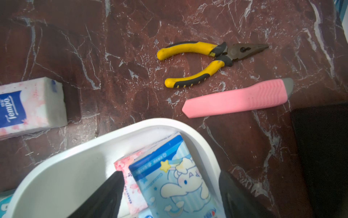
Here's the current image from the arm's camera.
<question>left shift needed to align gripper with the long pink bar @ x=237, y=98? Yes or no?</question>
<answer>No</answer>
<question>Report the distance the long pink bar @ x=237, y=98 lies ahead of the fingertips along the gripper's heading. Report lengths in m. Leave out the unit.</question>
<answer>0.089</answer>
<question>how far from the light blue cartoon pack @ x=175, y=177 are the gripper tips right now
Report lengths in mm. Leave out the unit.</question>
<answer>9</answer>
